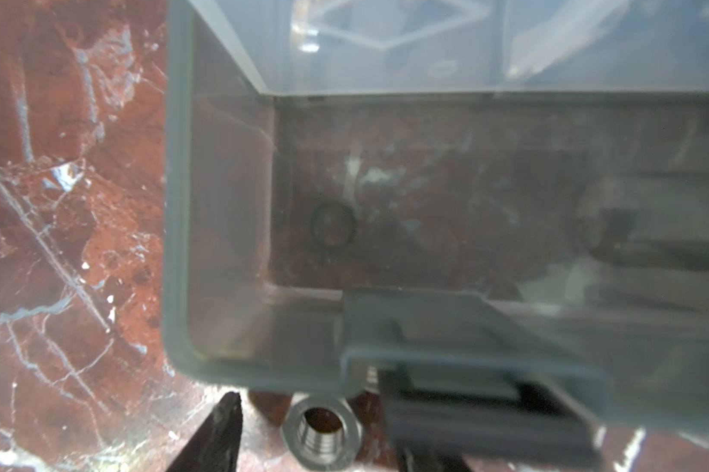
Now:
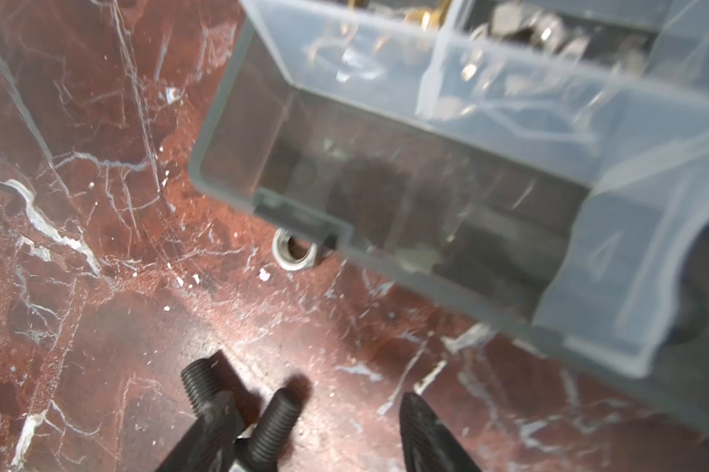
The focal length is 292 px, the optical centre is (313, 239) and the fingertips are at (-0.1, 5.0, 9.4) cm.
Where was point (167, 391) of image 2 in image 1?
out of view
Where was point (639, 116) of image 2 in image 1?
out of view
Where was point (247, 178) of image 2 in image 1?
[253, 271]
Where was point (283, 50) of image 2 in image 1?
[244, 38]
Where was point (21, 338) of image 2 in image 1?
out of view
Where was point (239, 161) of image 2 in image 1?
[231, 249]
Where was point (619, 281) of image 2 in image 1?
out of view
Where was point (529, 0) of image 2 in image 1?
out of view
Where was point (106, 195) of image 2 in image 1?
[25, 366]
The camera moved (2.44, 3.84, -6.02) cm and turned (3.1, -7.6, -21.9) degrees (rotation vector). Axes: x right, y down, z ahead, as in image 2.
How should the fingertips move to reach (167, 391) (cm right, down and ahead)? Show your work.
Match in image 1: out of view, so can't triangulate
Depth by eye ≈ 16.7 cm
Right of the camera ≈ -8.3 cm
Down from the camera ≈ 8.1 cm
From the fingertips = (right, down, depth) - fingertips = (-8.3, 8.1, 16.7) - (-0.1, 5.0, 9.4) = (-8.2, 3.1, 7.3) cm
Would closing now pinch that exact spot? no
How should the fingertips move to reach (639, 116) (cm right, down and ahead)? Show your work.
Match in image 1: out of view, so can't triangulate
Depth by eye ≈ 7.7 cm
Right of the camera = (x - centre x) × depth / focal length = (639 - 313) × 7.7 / 292 = 8.6 cm
Down from the camera = (y - centre y) × depth / focal length = (116 - 239) × 7.7 / 292 = -3.2 cm
From the fingertips = (right, down, depth) - fingertips = (8.6, -3.2, 7.7) - (-0.1, 5.0, 9.4) = (8.7, -8.2, -1.7) cm
Would closing now pinch that exact spot? no
